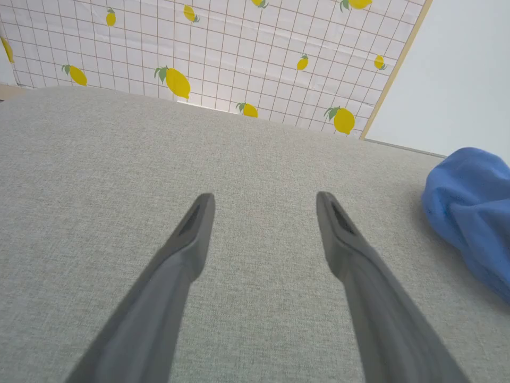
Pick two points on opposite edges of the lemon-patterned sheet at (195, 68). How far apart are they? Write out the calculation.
Actual span ≈ 118.6 cm
Endpoints: (14, 68), (393, 68)
Apparent span = 393 − 14 = 379 px
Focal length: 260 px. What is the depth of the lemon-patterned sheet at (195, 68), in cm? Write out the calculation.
Depth = focal length × actual span / apparent span = 260 × 118.6 / 379 = 81.4 cm
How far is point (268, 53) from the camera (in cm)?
76.1
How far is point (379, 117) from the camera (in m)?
1.018
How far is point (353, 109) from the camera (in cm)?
84.5
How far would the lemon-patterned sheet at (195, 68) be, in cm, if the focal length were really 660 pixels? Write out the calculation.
Depth = focal length × actual span / apparent span = 660 × 118.6 / 379 = 206.5 cm
